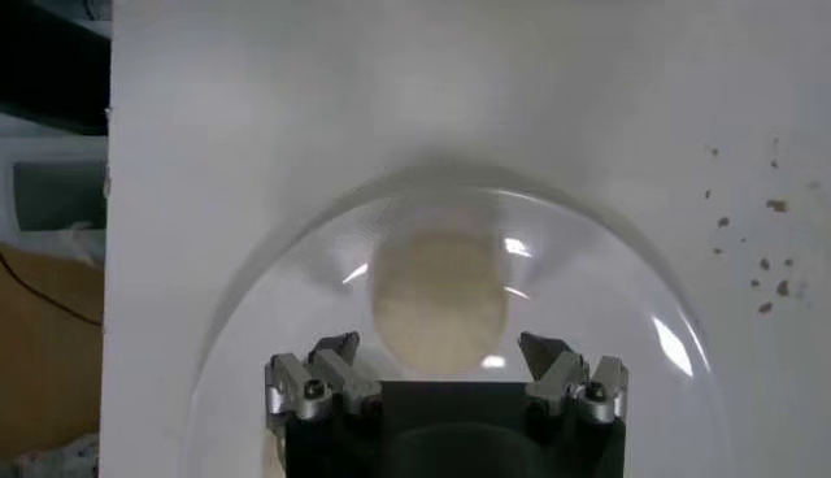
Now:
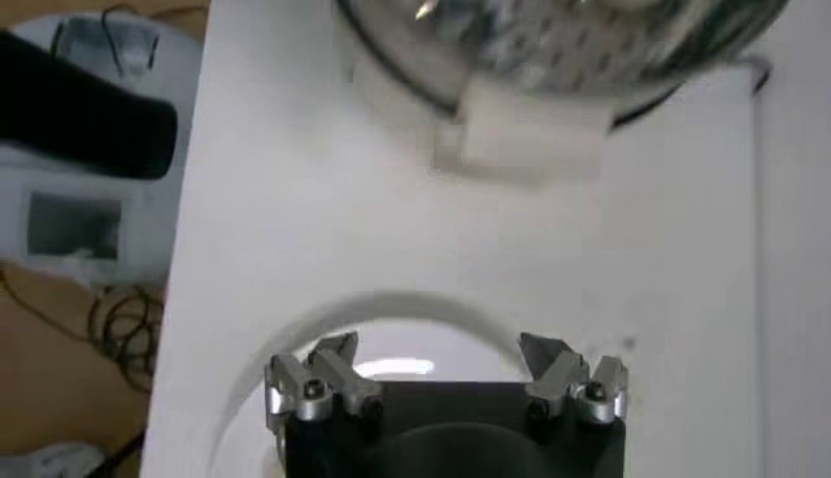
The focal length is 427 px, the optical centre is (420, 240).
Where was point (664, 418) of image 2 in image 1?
[808, 383]
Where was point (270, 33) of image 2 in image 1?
out of view
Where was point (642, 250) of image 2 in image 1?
[742, 142]
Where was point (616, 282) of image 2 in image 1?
[710, 192]
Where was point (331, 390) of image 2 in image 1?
on the gripper
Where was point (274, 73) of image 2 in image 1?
out of view
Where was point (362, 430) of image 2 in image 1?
on the gripper
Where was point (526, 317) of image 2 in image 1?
[585, 255]
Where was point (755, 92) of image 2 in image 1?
out of view
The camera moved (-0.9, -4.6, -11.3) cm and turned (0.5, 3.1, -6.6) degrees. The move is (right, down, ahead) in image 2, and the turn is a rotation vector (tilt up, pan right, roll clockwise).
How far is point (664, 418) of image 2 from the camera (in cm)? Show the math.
Same point in image 1: (808, 383)
Lens distortion: small
With the camera's turn undone = (808, 383) rotated by (-0.5, -3.1, 6.6) degrees = (751, 421)
Parallax in x = 751 - 664 = 87 px
Pixels from centre = 751 - 420 = 331 px
Depth = (focal length * move right - pixels from centre * move ahead) / parallax = (427 * (-0.9) - 331 * (-11.3)) / 87 = (-384.3 - (-3740.3)) / 87 = 3356 / 87 = 38.6 cm
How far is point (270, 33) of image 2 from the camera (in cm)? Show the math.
Same point in image 1: out of view, so can't triangulate
Depth by eye ~ 37.3 cm
